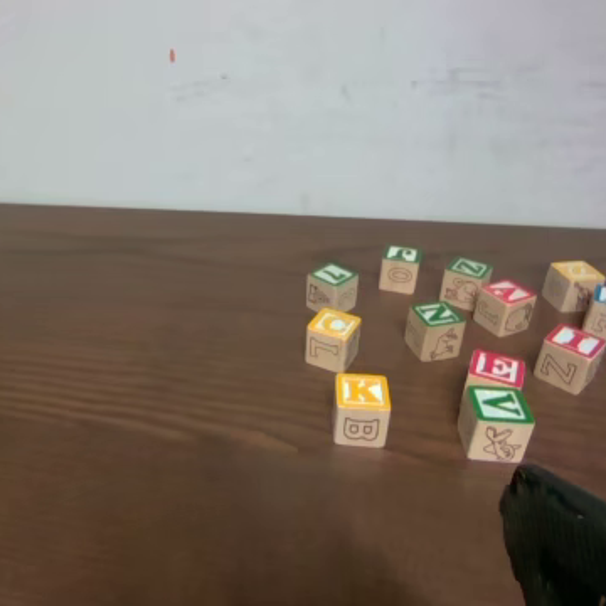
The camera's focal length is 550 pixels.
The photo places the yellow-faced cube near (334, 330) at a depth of 370 millimetres.
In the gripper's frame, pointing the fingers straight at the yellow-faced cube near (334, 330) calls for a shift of 67 millimetres to the right and 107 millimetres down.
